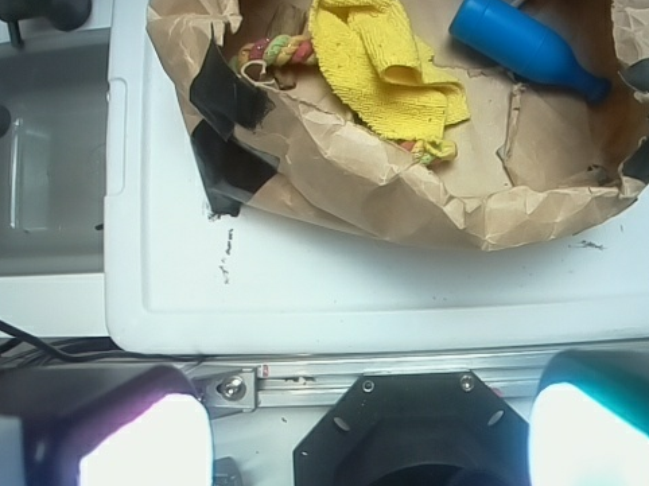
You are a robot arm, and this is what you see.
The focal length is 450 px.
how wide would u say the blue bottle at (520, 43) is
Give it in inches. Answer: about 1.2 in
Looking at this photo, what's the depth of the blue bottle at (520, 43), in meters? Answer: about 0.263 m
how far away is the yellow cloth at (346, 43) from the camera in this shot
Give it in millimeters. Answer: about 265 mm
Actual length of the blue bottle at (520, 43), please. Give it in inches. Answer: about 4.2 in
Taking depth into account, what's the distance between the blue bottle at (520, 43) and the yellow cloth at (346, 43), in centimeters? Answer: about 10.5 cm
